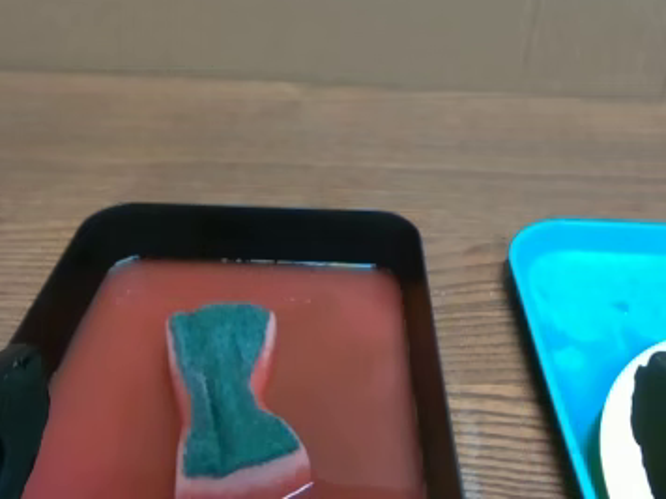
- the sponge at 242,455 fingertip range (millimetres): 160
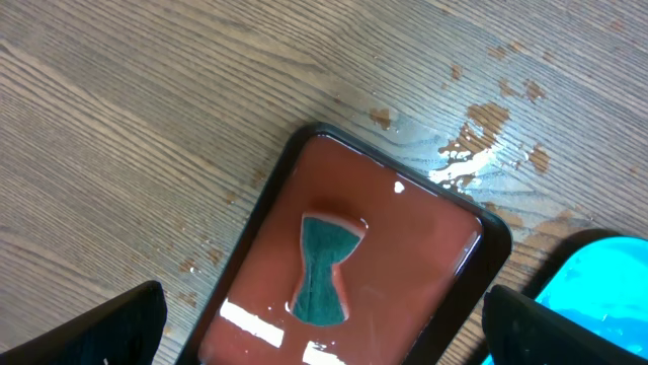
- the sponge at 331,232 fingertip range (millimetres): 168
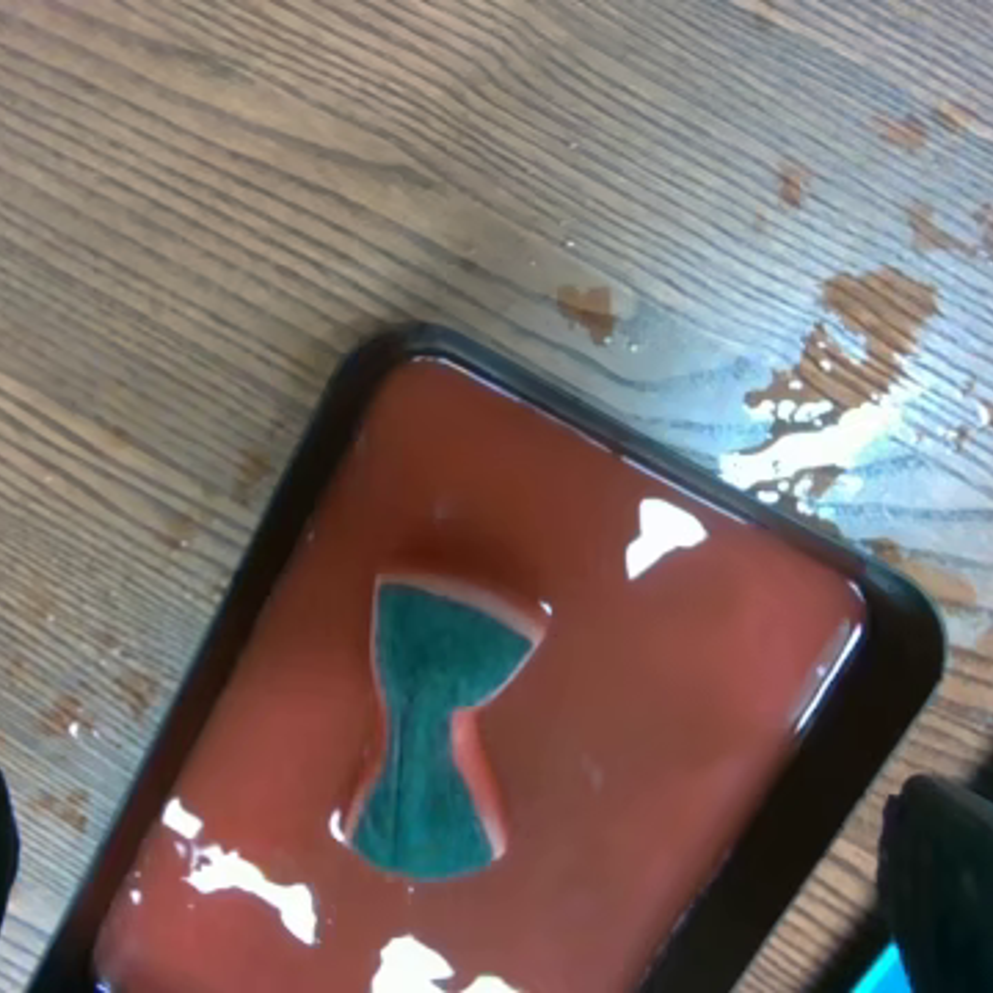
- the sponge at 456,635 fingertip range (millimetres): 168
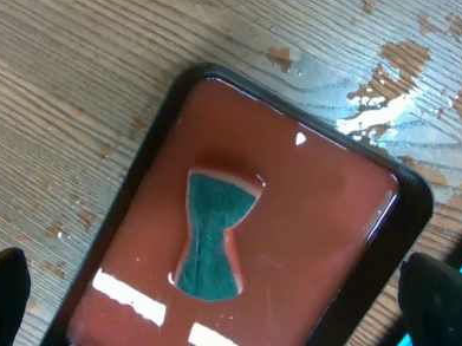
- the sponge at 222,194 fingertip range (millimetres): 169
